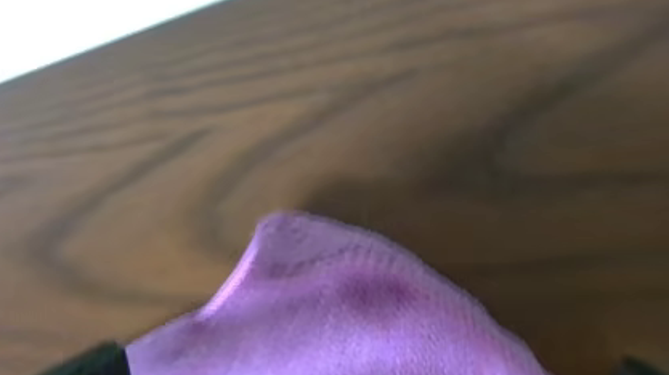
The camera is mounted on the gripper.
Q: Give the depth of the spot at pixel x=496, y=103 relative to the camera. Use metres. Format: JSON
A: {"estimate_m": 0.175}
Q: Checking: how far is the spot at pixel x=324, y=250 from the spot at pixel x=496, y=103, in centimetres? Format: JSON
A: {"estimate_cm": 7.8}
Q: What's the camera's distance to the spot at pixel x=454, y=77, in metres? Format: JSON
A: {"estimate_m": 0.185}
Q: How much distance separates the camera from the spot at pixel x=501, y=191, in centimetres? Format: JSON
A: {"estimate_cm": 16.6}
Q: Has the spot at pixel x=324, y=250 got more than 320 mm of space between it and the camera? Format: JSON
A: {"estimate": false}
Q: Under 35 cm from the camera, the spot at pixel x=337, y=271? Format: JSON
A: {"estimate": true}
